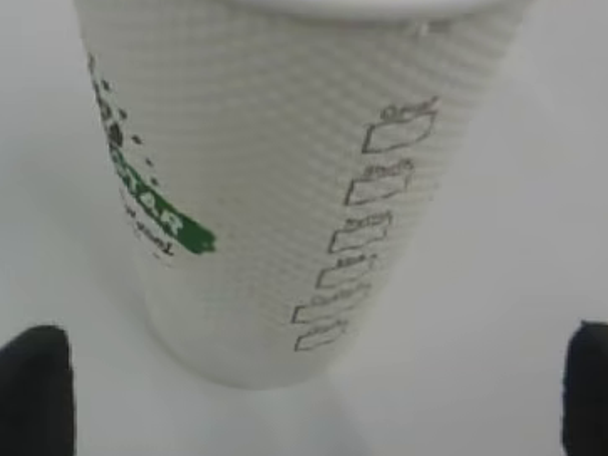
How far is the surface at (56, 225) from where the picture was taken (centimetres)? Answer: about 22.0 centimetres
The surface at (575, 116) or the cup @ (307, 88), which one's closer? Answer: the cup @ (307, 88)
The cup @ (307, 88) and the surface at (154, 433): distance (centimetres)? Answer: about 10.4 centimetres
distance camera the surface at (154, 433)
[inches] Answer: about 7.3 inches
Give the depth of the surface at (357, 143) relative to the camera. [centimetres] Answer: about 12.2 centimetres
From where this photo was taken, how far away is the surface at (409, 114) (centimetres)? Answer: about 12.0 centimetres
